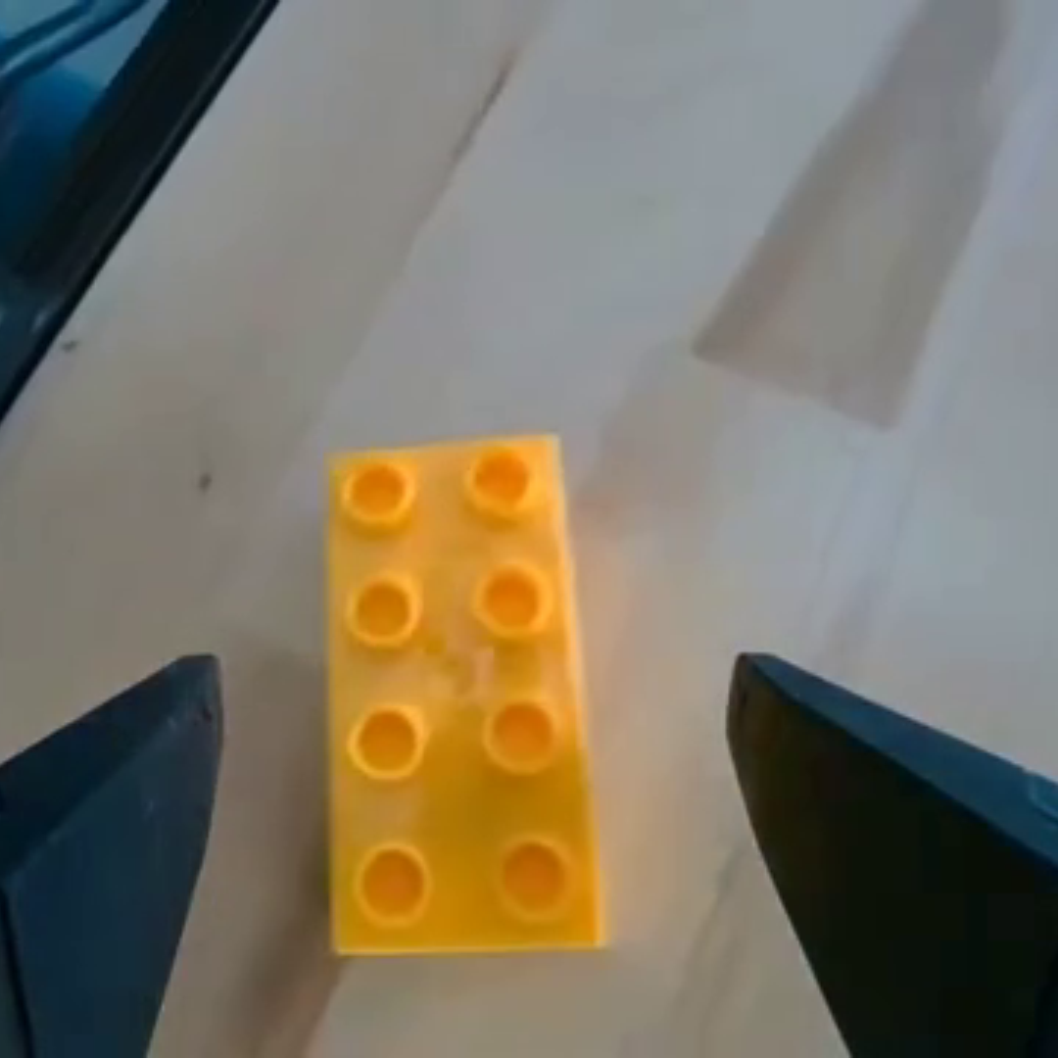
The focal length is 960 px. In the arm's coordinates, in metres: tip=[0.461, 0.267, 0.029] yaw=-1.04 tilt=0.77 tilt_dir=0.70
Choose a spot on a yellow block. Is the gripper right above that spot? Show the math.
Yellow block: at (465, 847)
Spot straight below the gripper: (490, 707)
Gap right in the picture ≈ -0.004 m
Gap up in the picture ≈ -0.016 m
Picture right, in the arm's axes = (cos(yaw), sin(yaw)) = (cos(-1.04), sin(-1.04)) = (0.506, -0.862)
Picture up, in the arm's axes = (-sin(yaw), cos(yaw)) = (0.862, 0.506)
Move = gap right * picture right + gap up * picture up = -0.004 * (0.506, -0.862) + (-0.016) * (0.862, 0.506) = (-0.016, -0.005) m
New position = tip + move = (0.461, 0.267) + (-0.016, -0.005) = (0.445, 0.262) m
Distance to move = sqrt((-0.016)^2 + (-0.005)^2) = 0.017 m
Lined up (within 0.02 m)? 0.017 < 0.02, so yes
